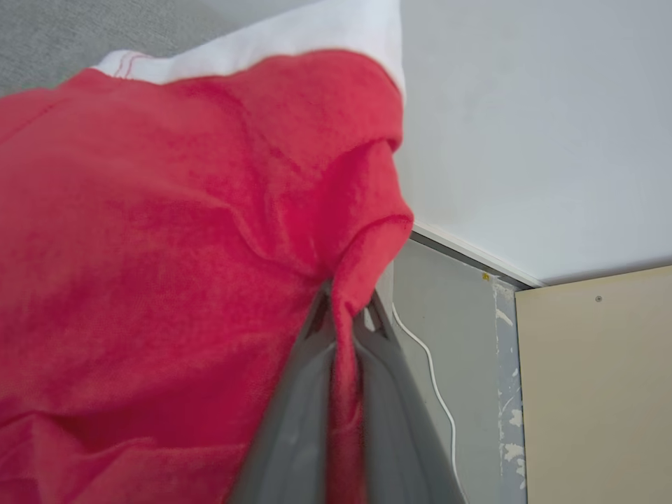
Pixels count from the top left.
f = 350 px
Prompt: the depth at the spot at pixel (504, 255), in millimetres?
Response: 627 mm.

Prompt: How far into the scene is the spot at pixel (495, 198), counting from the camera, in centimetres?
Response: 49.5 cm.

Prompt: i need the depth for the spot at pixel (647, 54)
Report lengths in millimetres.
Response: 302 mm.

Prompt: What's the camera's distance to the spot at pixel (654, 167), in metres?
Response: 0.408 m.

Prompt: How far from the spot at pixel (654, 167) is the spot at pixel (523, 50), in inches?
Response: 10.1 in.

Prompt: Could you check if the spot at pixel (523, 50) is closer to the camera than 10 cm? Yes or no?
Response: No.

